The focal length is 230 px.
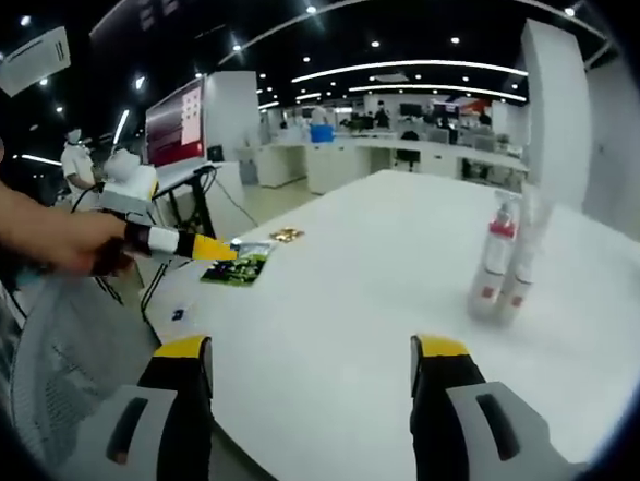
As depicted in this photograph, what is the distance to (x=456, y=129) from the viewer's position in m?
3.453

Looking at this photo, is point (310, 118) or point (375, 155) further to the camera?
point (310, 118)

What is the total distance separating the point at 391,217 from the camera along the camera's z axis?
57.7 centimetres

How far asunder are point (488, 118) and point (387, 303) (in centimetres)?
416.3

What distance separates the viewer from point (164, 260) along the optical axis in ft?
0.686

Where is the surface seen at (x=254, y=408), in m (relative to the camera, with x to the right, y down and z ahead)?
(-0.065, 0.172, 0.183)

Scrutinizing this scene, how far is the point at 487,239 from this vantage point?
0.237 metres

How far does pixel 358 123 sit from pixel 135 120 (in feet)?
17.229

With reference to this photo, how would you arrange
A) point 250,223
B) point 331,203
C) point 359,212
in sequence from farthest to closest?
point 250,223 > point 331,203 > point 359,212

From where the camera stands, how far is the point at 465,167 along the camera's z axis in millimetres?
3294

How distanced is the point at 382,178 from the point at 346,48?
4.570m

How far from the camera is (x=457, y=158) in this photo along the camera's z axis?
1.868 meters

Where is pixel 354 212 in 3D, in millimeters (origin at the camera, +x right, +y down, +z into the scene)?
(96, -78, 628)

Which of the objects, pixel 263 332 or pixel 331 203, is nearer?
pixel 263 332

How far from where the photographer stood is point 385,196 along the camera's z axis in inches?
28.75

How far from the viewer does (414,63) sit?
11.955 ft

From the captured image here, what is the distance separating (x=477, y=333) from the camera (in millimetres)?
235

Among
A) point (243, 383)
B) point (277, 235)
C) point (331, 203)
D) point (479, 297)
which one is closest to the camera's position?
point (243, 383)

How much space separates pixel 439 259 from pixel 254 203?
3.067 metres

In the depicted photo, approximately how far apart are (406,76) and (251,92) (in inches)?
153.39

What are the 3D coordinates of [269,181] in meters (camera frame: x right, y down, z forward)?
(-0.832, -0.984, 3.709)

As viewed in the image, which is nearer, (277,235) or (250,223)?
(277,235)

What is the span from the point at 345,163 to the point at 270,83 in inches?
149.06
